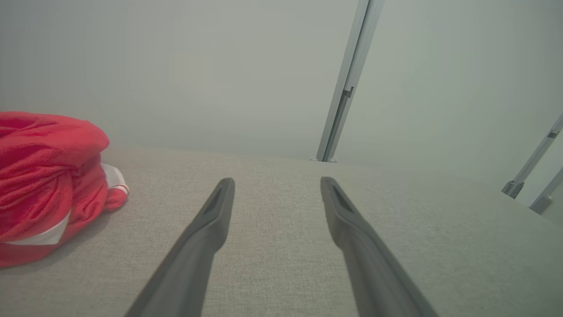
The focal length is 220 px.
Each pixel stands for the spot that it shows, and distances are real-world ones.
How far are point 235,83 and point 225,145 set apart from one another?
0.628 ft

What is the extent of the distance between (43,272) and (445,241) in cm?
43.0

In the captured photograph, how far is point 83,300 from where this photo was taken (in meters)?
0.157

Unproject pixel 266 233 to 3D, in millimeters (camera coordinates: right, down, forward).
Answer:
(-16, 89, 245)

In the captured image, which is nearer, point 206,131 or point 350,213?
point 350,213

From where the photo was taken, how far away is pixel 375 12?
1.953 feet

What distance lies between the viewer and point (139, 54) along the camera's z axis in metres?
0.533

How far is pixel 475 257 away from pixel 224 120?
609 millimetres

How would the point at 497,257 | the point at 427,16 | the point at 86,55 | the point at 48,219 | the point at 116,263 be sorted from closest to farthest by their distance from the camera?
the point at 48,219 < the point at 116,263 < the point at 497,257 < the point at 86,55 < the point at 427,16

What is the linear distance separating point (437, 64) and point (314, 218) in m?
0.701

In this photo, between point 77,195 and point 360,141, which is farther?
point 360,141

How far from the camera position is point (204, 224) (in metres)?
0.077

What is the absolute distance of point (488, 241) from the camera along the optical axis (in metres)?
0.299

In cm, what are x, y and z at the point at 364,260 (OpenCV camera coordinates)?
(2.4, 3.1, 6.2)

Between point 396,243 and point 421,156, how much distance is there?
2.288 feet

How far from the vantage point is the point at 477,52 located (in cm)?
66.8

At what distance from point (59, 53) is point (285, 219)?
26.35 inches

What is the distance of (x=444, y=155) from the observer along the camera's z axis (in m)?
0.838

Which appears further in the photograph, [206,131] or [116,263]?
[206,131]

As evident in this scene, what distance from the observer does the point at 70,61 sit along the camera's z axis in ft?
1.668

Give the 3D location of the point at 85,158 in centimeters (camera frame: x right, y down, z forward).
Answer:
(-18.3, 0.5, 19.9)

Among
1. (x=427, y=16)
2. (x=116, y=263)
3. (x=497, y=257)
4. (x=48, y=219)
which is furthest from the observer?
(x=427, y=16)

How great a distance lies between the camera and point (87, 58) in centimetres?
51.4
